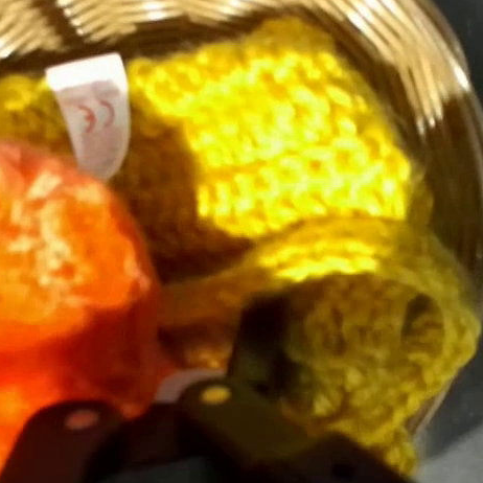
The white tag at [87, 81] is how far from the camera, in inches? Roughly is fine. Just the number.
6
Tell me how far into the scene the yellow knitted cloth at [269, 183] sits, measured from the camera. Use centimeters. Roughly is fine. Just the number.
16
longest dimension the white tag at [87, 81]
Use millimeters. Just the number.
25
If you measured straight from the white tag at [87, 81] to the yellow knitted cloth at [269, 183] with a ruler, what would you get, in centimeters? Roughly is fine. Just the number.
4
